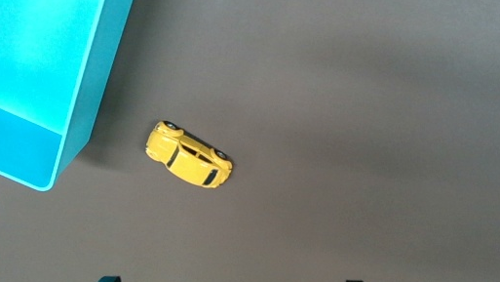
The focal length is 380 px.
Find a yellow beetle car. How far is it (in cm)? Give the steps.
Pixel: (197, 163)
Opposite edges: (150, 135), (225, 179)
Apparent size = √((225 − 150)² + (179 − 135)²) = 87 px
Physical size ≈ 10.4 cm
Depth = focal length × physical size / apparent size = 380 × 10.4 / 87 = 45.4 cm
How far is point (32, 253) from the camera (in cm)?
55.0
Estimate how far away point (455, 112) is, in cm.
43.4
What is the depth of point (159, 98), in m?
0.445
